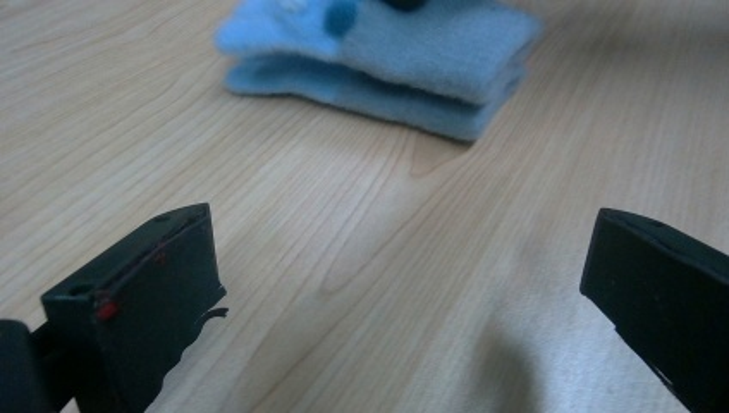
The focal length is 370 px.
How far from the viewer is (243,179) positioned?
148 mm

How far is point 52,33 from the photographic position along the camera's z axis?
213mm

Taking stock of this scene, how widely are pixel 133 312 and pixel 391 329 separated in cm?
7.3

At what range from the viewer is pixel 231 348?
0.361ft

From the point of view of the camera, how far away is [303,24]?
16.4 centimetres

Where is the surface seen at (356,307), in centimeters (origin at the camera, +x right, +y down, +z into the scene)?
(-0.2, 3.2, 11.8)

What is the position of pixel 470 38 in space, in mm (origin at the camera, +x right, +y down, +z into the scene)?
(42, -68, 149)

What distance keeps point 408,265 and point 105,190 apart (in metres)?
0.12

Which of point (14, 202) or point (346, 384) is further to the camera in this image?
point (14, 202)

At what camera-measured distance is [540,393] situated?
10.3cm

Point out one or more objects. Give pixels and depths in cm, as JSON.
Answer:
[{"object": "blue gloves", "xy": [387, 59], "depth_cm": 15.4}]

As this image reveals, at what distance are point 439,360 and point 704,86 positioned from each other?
19.3 centimetres

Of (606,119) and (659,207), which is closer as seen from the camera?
(659,207)

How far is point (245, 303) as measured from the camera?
11.8 cm

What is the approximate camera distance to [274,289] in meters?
0.12

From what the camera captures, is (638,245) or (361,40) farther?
(361,40)

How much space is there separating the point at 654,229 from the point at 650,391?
5.9 centimetres

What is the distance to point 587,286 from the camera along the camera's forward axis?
0.290 feet
